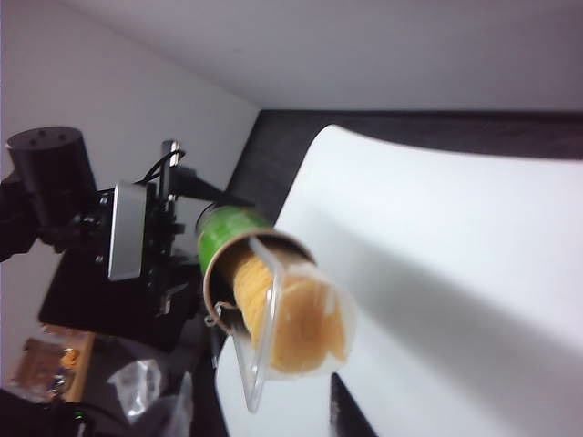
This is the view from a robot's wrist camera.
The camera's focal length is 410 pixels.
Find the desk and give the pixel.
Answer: 455,256
